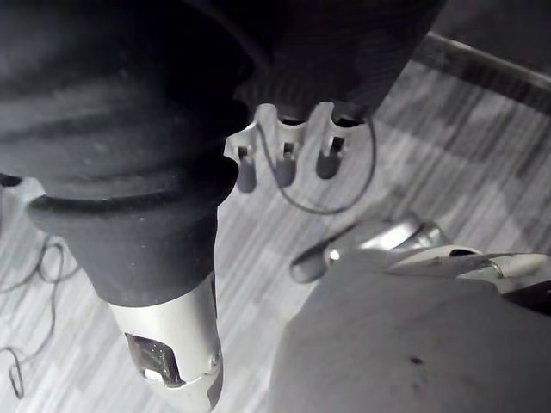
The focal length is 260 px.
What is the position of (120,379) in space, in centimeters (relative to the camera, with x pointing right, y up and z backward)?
(-38.5, -42.8, -67.7)

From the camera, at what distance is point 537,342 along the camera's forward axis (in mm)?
110

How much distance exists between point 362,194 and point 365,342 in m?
0.447

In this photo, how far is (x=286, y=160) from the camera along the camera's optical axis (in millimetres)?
179

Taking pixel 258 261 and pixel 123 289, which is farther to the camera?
pixel 258 261

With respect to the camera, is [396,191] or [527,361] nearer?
[527,361]

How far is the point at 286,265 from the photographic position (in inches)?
22.91

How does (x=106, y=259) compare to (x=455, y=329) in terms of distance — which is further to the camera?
(x=455, y=329)

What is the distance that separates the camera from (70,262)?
2.507 ft

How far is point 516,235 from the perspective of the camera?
47.4cm

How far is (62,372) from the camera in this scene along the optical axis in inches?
28.95

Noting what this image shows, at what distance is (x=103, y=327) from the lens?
70.8 cm

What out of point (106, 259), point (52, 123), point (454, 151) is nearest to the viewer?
point (52, 123)

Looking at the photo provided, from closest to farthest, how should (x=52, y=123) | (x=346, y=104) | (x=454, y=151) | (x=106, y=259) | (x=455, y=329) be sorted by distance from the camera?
(x=52, y=123), (x=106, y=259), (x=346, y=104), (x=455, y=329), (x=454, y=151)

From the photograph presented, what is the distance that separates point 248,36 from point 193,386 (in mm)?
166

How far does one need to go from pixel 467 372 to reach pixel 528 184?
562 millimetres

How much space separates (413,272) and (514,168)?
523 mm

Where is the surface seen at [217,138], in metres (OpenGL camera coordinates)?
(-0.011, 0.017, -0.056)

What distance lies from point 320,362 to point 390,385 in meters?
0.044

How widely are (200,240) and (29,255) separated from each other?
3.471 ft

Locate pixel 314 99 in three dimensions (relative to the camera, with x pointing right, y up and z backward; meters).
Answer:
(0.015, 0.038, -0.084)

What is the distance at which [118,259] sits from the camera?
6.3cm

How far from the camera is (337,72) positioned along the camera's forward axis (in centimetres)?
7.3
